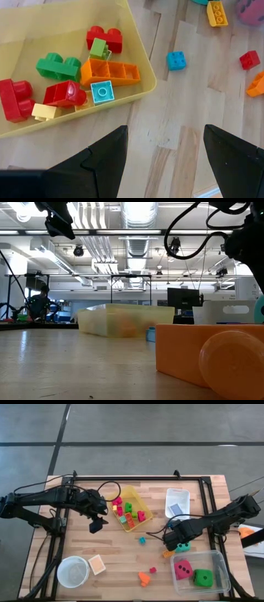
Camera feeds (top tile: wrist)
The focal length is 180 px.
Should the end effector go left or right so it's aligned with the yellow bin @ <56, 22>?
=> left
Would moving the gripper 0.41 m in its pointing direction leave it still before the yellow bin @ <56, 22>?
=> No.
